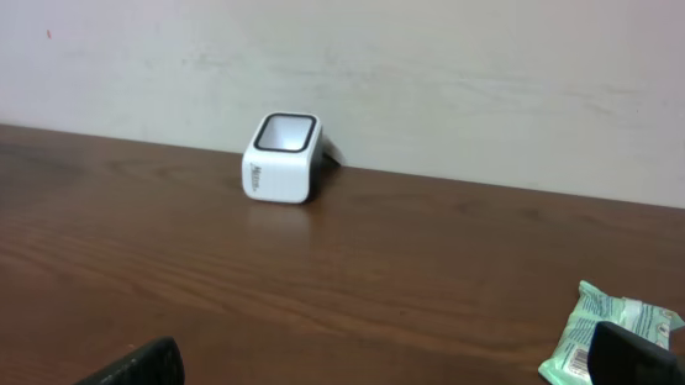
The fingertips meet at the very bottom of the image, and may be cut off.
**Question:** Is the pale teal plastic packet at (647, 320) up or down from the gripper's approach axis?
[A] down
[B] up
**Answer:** [A]

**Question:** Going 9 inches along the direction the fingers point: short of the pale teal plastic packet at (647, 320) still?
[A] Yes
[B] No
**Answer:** [B]

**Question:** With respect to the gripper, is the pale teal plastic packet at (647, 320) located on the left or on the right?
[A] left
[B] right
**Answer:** [B]

